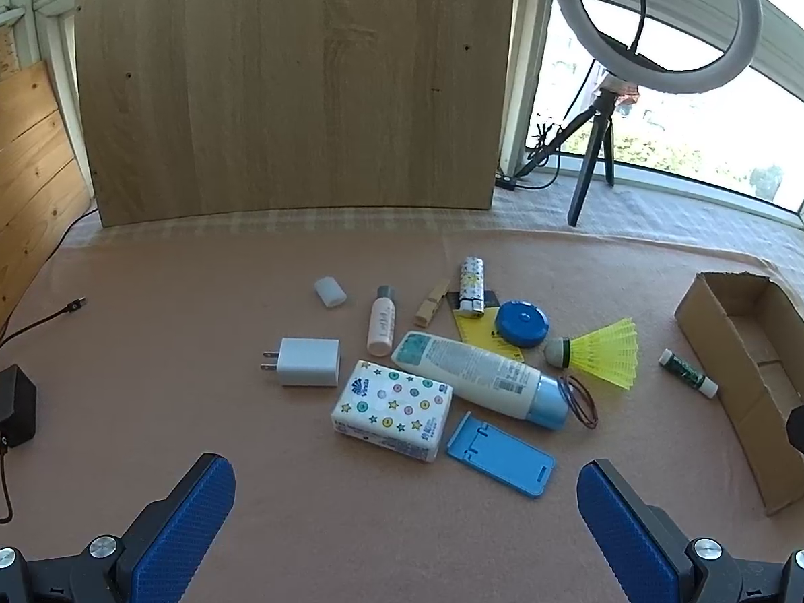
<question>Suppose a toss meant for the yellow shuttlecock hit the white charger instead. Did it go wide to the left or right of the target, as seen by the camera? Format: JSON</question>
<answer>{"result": "left"}</answer>
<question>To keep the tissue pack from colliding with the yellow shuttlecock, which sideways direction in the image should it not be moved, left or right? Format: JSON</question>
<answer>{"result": "right"}</answer>
